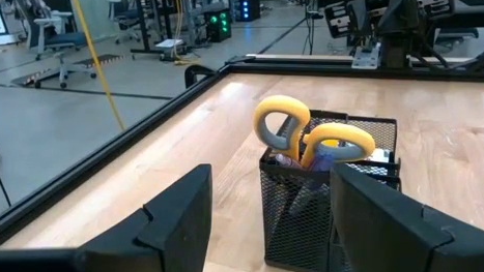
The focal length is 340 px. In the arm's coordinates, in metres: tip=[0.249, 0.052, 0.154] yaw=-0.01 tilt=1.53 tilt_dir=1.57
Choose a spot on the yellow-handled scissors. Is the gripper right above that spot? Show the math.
Yellow-handled scissors: pixel (277, 103)
Spot straight below the gripper: below the picture
Offset right in the picture ≈ 0.013 m
Offset up in the picture ≈ 0.093 m
Picture right, in the arm's axes = (cos(yaw), sin(yaw)) = (cos(-0.01), sin(-0.01)) = (1.000, -0.010)
Picture up, in the arm's axes = (-sin(yaw), cos(yaw)) = (0.010, 1.000)
Move = offset right · picture right + offset up · picture up = 0.013 · (1.000, -0.010) + 0.093 · (0.010, 1.000) = (0.014, 0.093) m
Target = tip + move = (0.249, 0.052) + (0.014, 0.093) = (0.263, 0.145) m
Length of the move = √(0.014² + 0.093²) = 0.094 m
Lined up (within 0.02 m)? 0.094 ≥ 0.02, so no
